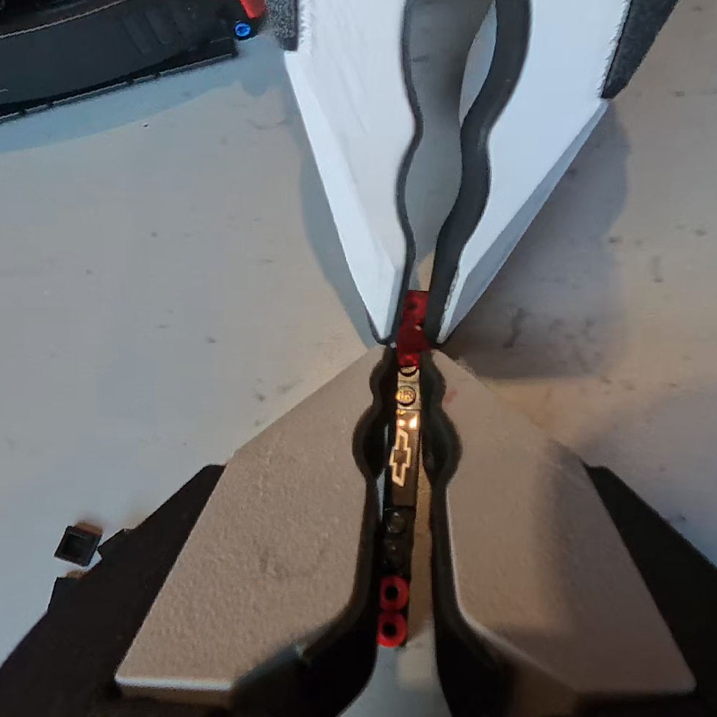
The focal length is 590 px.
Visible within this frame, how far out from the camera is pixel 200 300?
17.1 cm

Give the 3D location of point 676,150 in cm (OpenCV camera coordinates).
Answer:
(9.6, -6.0, 17.5)

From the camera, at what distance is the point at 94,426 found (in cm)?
16.1

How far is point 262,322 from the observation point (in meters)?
0.17

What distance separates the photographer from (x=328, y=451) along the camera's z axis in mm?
98

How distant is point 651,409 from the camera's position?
0.15m

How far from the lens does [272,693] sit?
0.06 meters

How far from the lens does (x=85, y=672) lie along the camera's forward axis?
0.07m

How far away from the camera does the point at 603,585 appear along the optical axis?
0.07 m

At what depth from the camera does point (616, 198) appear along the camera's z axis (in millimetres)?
172
